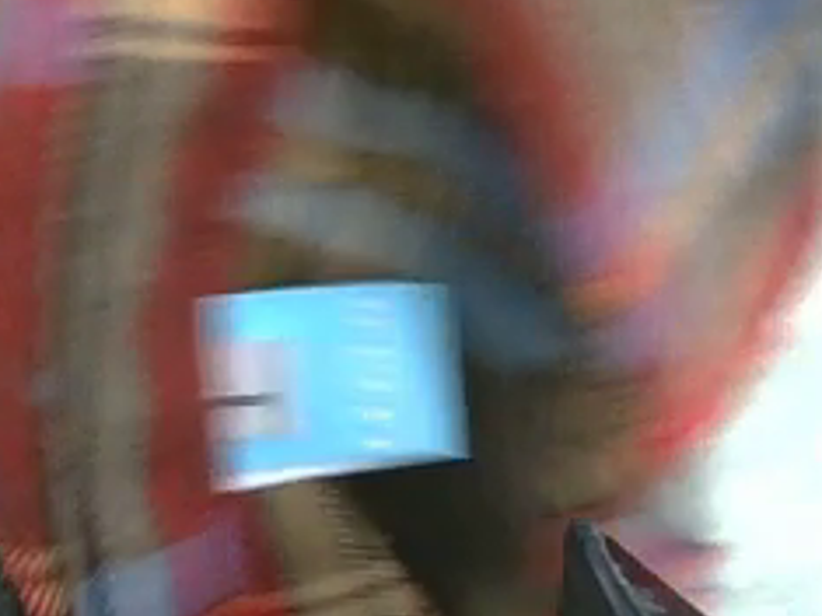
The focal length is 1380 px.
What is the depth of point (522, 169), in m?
0.15
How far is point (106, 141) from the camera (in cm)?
14.7
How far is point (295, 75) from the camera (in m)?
0.15
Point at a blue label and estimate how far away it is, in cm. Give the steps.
Pixel: (330, 379)
Endpoints: (212, 394), (460, 373)
Size in pixels = √((460 − 212)² + (394 − 373)²) = 249 px
Real size ≈ 3.0 cm
Distance = focal length × real size / size in pixels = 1380 × 3.0 / 249 = 16.6 cm
